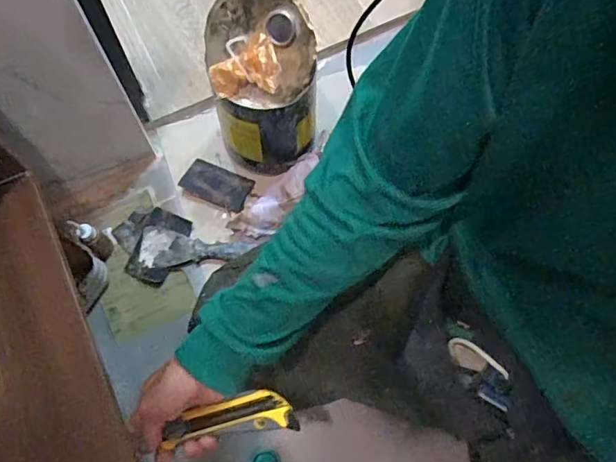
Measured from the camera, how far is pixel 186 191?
847 millimetres

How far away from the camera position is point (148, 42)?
940 mm

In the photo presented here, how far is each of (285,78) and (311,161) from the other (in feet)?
0.573

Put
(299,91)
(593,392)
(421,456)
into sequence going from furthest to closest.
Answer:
(421,456) > (299,91) > (593,392)

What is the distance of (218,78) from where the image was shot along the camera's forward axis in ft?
2.223

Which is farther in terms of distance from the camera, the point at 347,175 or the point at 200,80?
the point at 200,80

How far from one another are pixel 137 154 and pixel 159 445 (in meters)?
0.516

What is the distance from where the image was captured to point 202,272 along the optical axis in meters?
0.810

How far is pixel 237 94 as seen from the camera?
0.695 m

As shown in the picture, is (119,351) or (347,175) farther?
(119,351)

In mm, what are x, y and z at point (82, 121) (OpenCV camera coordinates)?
(-333, -161, 727)

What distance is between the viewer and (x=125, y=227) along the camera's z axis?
2.730ft

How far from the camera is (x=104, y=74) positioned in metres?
0.689

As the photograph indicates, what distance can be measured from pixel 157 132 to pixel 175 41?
0.625 feet

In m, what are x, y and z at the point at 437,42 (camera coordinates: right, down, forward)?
(0.078, -0.114, 0.311)

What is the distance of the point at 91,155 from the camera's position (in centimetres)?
79.7

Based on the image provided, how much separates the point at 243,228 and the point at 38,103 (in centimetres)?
34.1

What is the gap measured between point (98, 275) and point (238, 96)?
35.9 cm

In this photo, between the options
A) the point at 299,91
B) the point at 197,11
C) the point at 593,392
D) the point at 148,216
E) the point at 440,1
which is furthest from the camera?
the point at 197,11

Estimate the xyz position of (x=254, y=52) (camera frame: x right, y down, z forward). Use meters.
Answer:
(-0.071, -0.235, 0.663)

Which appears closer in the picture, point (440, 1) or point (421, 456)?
point (440, 1)

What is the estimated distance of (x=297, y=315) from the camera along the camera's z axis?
0.462 m

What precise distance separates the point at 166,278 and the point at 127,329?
0.331ft
